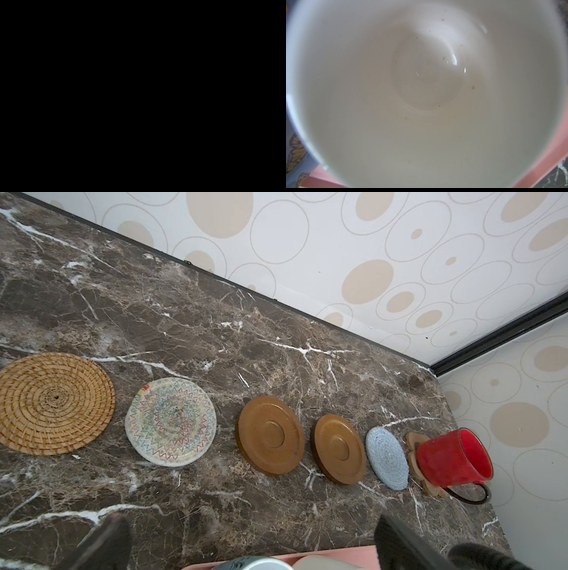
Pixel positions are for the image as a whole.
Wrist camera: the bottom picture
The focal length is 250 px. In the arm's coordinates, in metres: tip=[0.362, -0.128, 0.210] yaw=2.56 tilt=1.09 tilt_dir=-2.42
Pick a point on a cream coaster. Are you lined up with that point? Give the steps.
Cream coaster: at (171, 422)
Where the gripper would land, going straight down: (157, 550)
Offset right in the image ~ -0.009 m (measured in the arm's xy plane; from this camera angle, the point appears right of the landing spot)
Offset up in the image ~ 0.123 m
Image right, in the arm's axes = (cos(yaw), sin(yaw)) = (cos(2.56), sin(2.56)) = (-0.836, 0.549)
Image up, in the arm's axes = (-sin(yaw), cos(yaw)) = (-0.549, -0.836)
Move = offset right * image right + offset up * image up = -0.009 * (-0.836, 0.549) + 0.123 * (-0.549, -0.836) = (-0.060, -0.108) m
Goal = tip + move = (0.362, -0.128) + (-0.060, -0.108) = (0.302, -0.236) m
Length of the move = sqrt((-0.060)**2 + (-0.108)**2) = 0.124 m
Lined up (within 0.02 m)? 0.124 >= 0.02, so no
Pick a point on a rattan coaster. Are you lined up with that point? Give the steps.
Rattan coaster: at (48, 403)
Where the gripper would land, going straight down: (157, 550)
Offset right in the image ~ -0.130 m
Offset up in the image ~ 0.117 m
Image right, in the arm's axes = (cos(yaw), sin(yaw)) = (cos(2.56), sin(2.56)) = (-0.836, 0.549)
Image up, in the arm's axes = (-sin(yaw), cos(yaw)) = (-0.549, -0.836)
Move = offset right * image right + offset up * image up = -0.130 * (-0.836, 0.549) + 0.117 * (-0.549, -0.836) = (0.044, -0.169) m
Goal = tip + move = (0.362, -0.128) + (0.044, -0.169) = (0.406, -0.297) m
Length of the move = sqrt(0.044**2 + (-0.169)**2) = 0.175 m
Lined up (within 0.02 m)? 0.175 >= 0.02, so no
